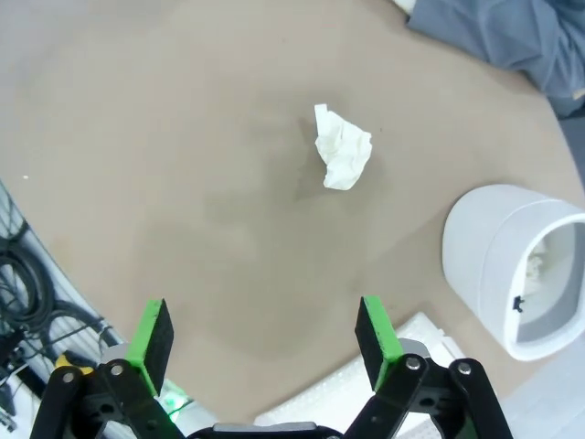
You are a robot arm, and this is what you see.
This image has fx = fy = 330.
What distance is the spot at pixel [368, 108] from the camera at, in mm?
Around 299 mm.
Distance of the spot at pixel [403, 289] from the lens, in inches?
Approximately 13.8 in.
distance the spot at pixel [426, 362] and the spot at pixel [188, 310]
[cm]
Best guess: 31.5 cm.
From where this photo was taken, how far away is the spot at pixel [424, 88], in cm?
About 29.2 cm from the camera.
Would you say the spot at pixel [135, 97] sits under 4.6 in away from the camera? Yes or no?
No.
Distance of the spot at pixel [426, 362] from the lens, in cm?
About 9.3 cm from the camera.
